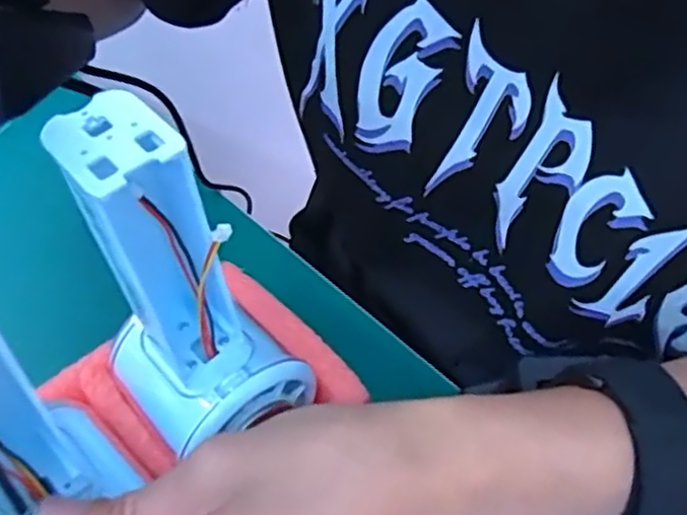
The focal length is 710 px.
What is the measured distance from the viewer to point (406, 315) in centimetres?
35.4

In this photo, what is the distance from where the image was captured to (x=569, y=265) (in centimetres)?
26.1

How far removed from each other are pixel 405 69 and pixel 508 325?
0.115m

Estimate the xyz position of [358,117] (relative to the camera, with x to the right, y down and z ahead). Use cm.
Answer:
(0.6, -5.9, 29.5)

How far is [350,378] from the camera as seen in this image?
263 mm

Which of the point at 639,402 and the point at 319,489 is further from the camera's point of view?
the point at 639,402

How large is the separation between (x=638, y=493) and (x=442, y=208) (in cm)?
13.8

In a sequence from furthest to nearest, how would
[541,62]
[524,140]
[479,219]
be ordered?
[479,219] > [524,140] > [541,62]

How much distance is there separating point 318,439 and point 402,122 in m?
0.145

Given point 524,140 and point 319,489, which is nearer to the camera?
point 319,489

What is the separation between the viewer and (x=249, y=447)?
18.5 cm

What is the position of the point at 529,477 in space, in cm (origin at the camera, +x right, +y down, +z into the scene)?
(5.1, 6.1, 19.5)

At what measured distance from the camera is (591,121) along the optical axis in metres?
0.235

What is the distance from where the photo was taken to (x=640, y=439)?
0.202 meters

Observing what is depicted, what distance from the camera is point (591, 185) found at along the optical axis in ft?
0.802

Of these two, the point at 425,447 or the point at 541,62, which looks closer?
the point at 425,447

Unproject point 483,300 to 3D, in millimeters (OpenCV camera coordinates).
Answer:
(62, 19, 312)

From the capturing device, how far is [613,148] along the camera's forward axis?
233mm

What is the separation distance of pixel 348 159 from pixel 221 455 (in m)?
0.165

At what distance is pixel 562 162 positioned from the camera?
0.823 ft

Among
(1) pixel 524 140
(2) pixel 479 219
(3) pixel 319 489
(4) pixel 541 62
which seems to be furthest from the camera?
(2) pixel 479 219

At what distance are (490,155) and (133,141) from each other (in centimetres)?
14.7

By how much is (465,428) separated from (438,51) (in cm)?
13.5
